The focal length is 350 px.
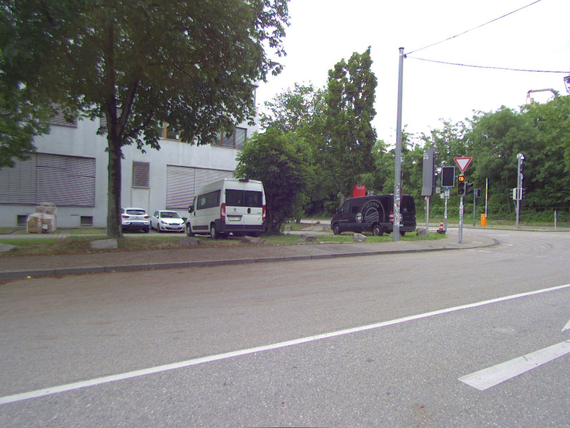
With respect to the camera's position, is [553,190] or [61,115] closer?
[61,115]

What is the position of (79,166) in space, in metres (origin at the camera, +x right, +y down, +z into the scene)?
(-14.74, -3.26, 25.42)

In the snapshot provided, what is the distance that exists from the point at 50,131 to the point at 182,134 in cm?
1508

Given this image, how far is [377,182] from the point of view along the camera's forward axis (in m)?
62.5

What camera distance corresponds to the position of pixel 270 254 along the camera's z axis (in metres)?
10.8

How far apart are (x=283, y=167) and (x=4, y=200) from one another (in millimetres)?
19434

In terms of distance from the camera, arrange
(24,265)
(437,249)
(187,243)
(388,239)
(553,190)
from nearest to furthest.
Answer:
(24,265), (187,243), (437,249), (388,239), (553,190)

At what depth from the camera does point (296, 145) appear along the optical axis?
60.8 ft

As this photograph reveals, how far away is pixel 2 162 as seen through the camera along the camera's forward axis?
64.5 feet

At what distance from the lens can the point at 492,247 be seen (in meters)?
14.8

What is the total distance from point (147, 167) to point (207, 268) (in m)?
21.4

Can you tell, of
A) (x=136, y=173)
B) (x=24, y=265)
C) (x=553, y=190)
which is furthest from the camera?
(x=553, y=190)

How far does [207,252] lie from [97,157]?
19569 millimetres

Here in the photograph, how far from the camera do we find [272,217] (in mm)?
18693

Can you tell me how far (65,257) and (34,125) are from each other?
16.0 meters

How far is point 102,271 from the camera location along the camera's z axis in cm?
814

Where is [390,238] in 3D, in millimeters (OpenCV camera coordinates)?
(5149, 1127, 17011)

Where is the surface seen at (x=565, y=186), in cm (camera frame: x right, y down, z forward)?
(2734, -262, 3383)

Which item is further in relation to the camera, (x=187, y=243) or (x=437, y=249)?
(x=437, y=249)

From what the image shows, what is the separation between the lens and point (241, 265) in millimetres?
9454

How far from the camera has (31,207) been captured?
78.4 ft

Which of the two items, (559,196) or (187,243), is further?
(559,196)

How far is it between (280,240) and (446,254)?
6.10 meters
